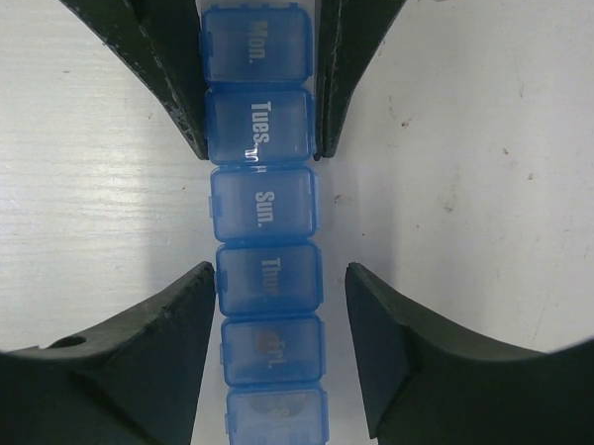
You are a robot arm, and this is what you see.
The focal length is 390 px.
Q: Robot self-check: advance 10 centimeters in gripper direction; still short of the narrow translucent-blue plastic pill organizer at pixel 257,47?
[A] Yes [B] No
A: [B] No
